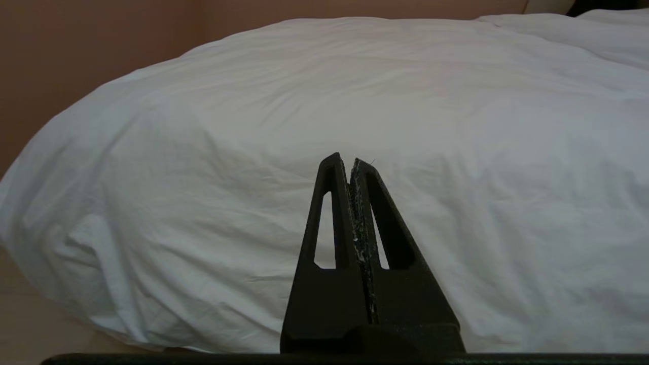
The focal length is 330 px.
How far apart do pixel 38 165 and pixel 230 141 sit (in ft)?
1.206

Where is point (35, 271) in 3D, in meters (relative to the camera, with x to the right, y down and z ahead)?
(-0.581, 0.181, 0.647)

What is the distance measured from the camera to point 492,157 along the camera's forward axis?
18.49 inches

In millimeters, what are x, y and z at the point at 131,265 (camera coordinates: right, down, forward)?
(-318, 137, 529)

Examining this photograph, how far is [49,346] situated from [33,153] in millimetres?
535

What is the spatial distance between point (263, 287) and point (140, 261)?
0.205 meters

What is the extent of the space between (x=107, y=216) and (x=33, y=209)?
15.6 centimetres

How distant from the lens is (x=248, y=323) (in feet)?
1.708

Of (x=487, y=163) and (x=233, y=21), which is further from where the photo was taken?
(x=233, y=21)

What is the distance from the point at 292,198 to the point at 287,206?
1.5 cm

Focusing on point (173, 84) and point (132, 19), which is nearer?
point (173, 84)

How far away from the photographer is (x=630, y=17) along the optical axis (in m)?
1.493

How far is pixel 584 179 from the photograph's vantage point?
1.501 feet

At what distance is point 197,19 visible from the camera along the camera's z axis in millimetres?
2586

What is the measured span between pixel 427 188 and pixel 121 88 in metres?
0.588

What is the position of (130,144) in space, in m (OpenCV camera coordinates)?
(-0.317, -0.060, 0.528)

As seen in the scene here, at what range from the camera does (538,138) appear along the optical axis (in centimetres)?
48.4

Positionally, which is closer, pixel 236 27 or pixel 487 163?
pixel 487 163

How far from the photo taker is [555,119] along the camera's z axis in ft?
1.659

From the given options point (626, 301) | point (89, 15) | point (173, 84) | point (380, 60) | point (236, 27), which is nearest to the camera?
point (626, 301)

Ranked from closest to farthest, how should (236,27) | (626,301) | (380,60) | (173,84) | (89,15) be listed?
(626,301) → (173,84) → (380,60) → (89,15) → (236,27)

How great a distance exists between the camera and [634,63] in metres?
0.776

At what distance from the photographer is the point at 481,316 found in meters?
0.481
